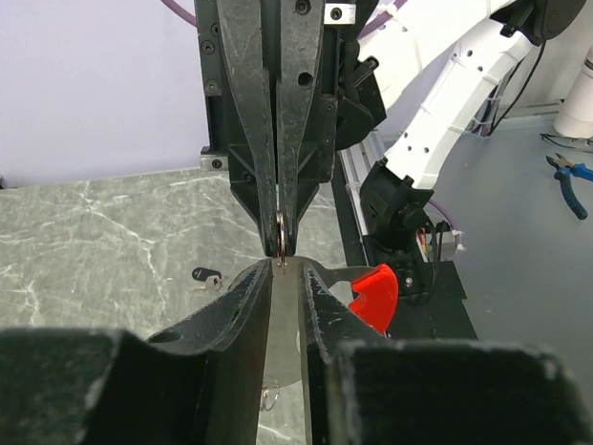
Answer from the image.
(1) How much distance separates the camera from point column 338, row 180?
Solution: roughly 0.713 metres
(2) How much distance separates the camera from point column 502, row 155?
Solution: roughly 0.716 metres
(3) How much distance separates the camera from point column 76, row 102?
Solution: roughly 0.686 metres
